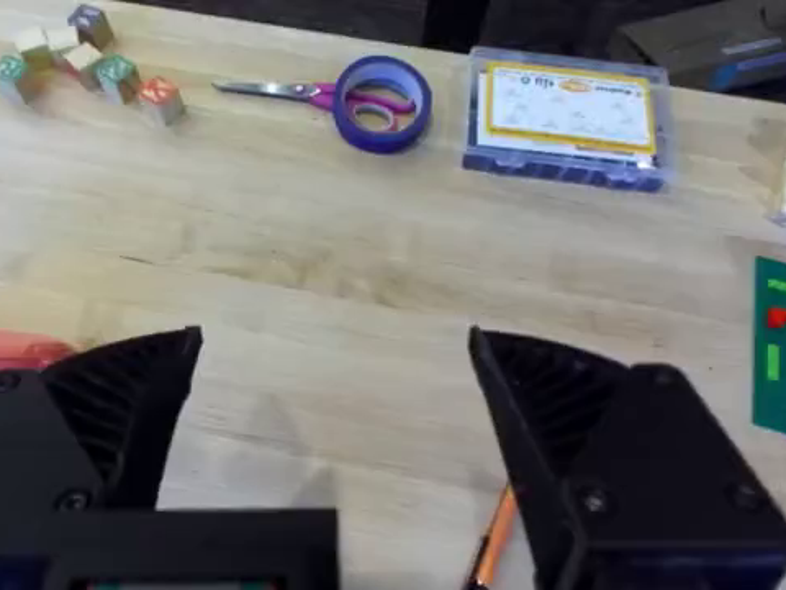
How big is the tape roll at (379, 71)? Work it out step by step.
Physical span ~ 9.4 cm
Edge pixels: (334, 98), (430, 111)
Span in pixels = sqrt((430 - 334)**2 + (111 - 98)**2) = 97 px
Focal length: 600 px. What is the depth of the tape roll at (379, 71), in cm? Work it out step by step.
Depth = focal length * physical span / span in pixels = 600 * 9.4 / 97 = 58.1 cm
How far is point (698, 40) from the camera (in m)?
1.76
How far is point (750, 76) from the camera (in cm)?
177.8
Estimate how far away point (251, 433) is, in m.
0.47
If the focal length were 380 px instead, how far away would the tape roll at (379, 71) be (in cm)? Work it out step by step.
Depth = focal length * physical span / span in pixels = 380 * 9.4 / 97 = 36.8 cm
